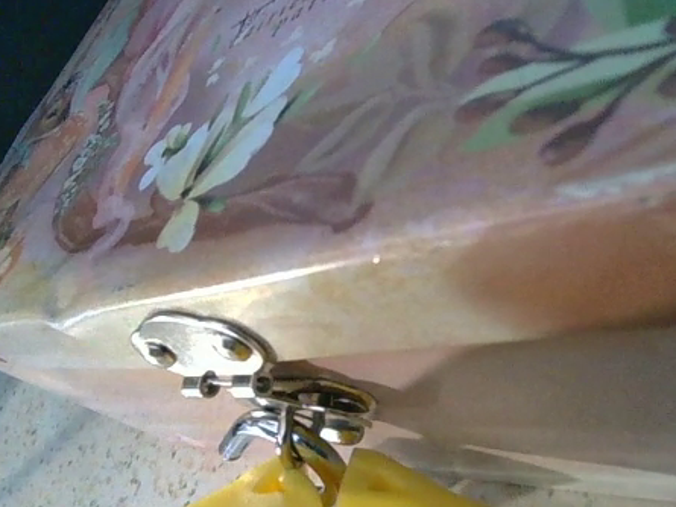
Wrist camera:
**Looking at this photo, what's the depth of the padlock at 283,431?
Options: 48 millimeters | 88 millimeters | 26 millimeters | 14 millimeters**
88 millimeters

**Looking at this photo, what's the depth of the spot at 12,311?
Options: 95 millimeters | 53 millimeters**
95 millimeters

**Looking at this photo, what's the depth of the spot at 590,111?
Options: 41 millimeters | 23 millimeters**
41 millimeters

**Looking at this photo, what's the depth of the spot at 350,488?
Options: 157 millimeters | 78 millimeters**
78 millimeters

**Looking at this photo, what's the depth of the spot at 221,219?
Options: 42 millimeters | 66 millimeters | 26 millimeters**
66 millimeters

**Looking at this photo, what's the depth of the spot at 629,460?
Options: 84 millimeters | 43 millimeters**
84 millimeters

